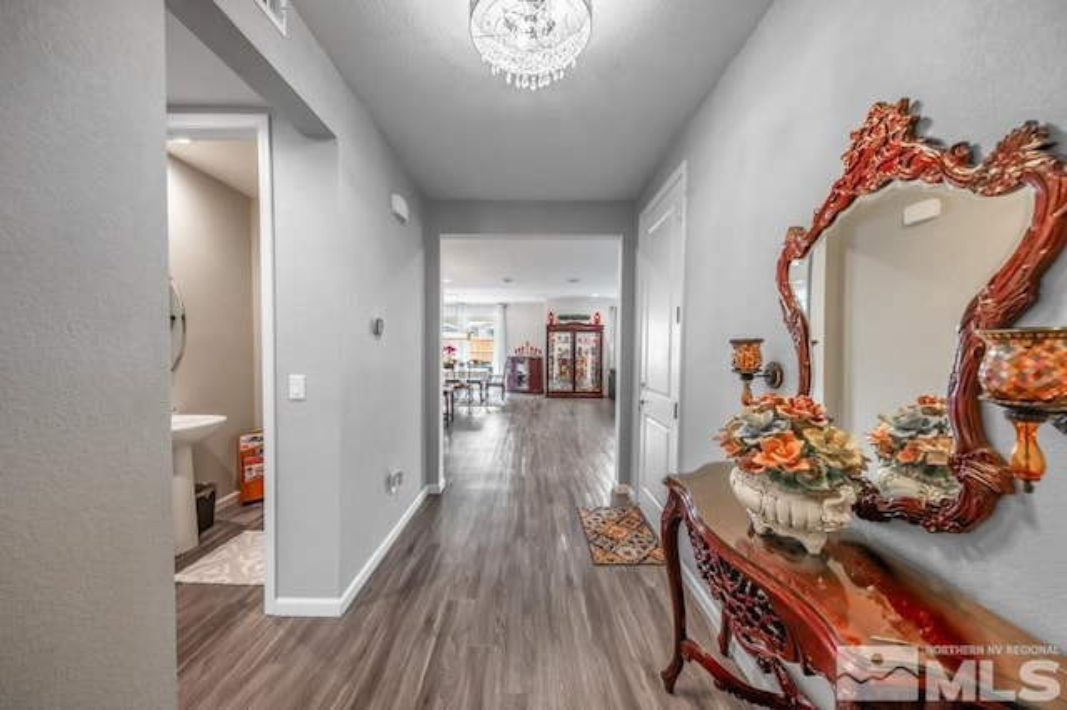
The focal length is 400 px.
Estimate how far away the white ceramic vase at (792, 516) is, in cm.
95.6
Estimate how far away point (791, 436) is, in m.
0.943
